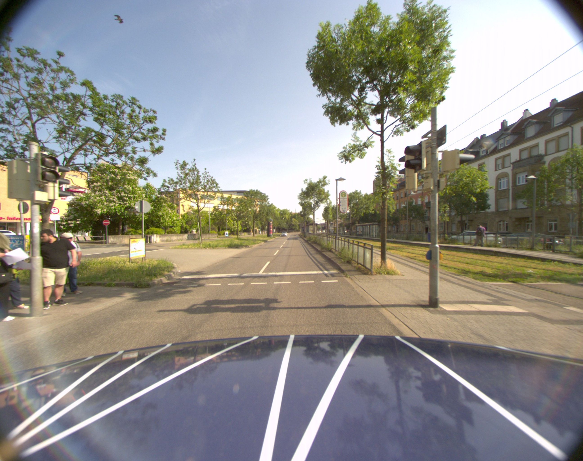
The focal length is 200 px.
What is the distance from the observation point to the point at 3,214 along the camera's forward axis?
3315cm

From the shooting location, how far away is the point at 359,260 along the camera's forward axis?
25.5 feet

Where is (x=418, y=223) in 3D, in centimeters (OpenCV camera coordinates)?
(3544, -252, 5791)

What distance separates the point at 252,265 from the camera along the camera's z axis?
10237mm

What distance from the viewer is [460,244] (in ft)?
57.3

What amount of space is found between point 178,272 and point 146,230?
25.3 m

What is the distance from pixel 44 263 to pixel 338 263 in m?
8.88

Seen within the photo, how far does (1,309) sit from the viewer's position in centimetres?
370

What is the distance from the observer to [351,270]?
26.0 ft

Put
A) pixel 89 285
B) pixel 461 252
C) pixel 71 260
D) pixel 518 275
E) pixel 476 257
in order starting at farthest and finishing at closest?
pixel 461 252 > pixel 476 257 > pixel 518 275 > pixel 89 285 > pixel 71 260

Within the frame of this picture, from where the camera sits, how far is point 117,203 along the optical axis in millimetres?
21722

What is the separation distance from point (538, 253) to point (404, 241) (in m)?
12.9

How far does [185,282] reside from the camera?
24.2ft

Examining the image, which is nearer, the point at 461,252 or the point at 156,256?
the point at 156,256

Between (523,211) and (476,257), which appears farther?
(523,211)

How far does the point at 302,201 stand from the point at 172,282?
90.9ft

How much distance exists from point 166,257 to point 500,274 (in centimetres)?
1653

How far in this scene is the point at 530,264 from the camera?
9.80 m

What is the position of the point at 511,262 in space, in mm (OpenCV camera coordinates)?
(11140, 1531, 10441)

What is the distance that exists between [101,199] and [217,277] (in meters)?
22.0

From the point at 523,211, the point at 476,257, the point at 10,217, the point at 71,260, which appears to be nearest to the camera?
the point at 71,260

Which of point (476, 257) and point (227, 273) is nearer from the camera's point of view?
point (227, 273)

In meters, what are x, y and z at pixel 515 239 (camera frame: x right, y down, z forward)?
(15.01, 0.43, 13.78)
